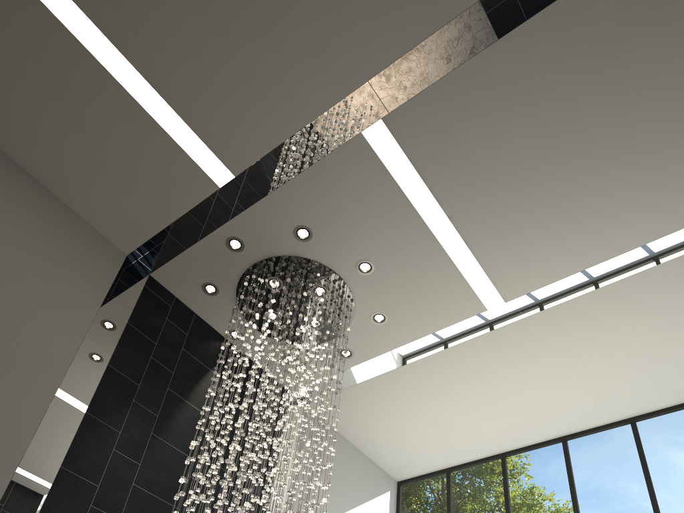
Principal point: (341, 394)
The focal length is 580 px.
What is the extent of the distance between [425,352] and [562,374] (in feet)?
5.42

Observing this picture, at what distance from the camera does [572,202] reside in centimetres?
505

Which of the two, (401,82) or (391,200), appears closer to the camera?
(401,82)

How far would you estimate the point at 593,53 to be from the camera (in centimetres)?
412

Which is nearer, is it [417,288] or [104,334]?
[104,334]

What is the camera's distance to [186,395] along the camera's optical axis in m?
6.07

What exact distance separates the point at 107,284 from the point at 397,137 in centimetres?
310

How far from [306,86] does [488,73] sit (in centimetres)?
138

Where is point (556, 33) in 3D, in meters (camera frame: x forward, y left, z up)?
(4.05, -1.51, 2.54)

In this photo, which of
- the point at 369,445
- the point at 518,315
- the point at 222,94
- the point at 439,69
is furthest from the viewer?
the point at 369,445

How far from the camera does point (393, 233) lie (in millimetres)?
5482

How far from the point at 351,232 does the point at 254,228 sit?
0.94 metres

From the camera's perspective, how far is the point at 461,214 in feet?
17.2

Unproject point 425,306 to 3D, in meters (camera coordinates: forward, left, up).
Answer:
(6.17, -0.89, 0.95)

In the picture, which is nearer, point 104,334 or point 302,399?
point 104,334

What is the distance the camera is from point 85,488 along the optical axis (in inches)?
190

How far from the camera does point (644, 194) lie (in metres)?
4.93

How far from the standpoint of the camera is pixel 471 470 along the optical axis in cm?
838

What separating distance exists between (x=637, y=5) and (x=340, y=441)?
577 centimetres

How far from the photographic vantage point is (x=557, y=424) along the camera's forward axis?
7.56 meters

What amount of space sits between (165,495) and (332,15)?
421cm

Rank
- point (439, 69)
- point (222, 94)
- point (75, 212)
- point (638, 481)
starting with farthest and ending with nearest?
point (638, 481) → point (75, 212) → point (222, 94) → point (439, 69)

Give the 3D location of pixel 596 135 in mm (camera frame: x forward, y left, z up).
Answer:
(4581, -2021, 2059)
